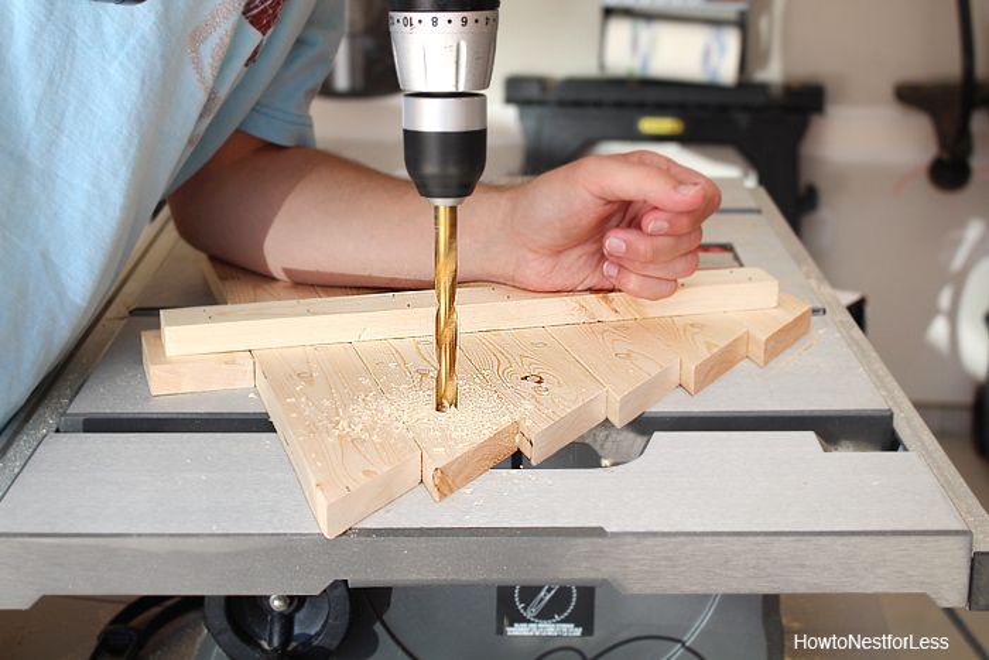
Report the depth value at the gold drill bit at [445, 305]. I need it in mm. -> Its depth is about 813 mm.
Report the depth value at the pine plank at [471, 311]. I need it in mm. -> Its depth is about 941 mm.
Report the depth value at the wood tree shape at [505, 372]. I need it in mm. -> Its depth is about 885 mm.
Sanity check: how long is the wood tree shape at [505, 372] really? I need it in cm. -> It's about 35.9 cm long.
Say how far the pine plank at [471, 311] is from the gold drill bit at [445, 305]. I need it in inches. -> ~5.0 in
